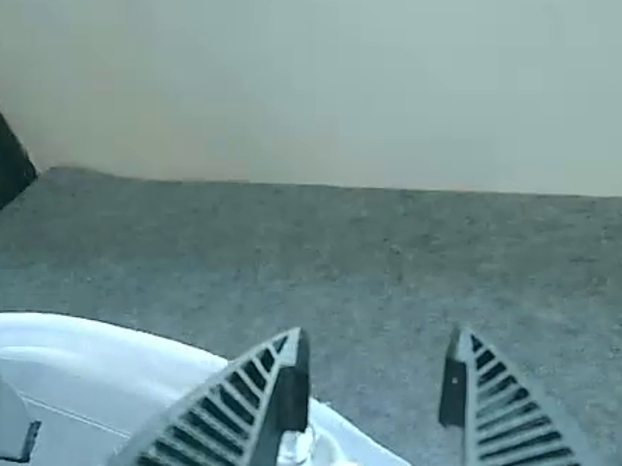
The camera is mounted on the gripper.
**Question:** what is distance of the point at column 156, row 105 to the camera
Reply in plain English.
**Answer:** The depth of the point at column 156, row 105 is 0.587 m.

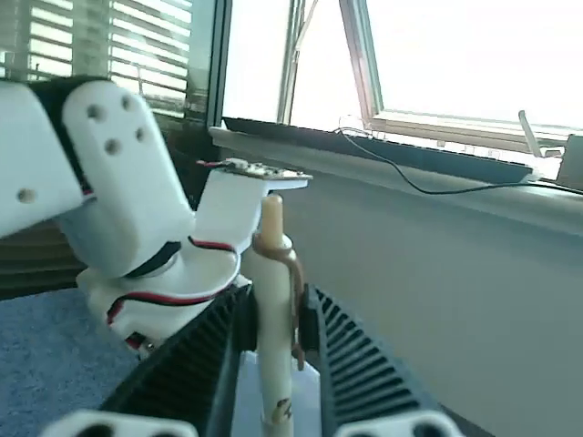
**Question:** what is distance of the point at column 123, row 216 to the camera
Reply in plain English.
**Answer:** The depth of the point at column 123, row 216 is 0.139 m.

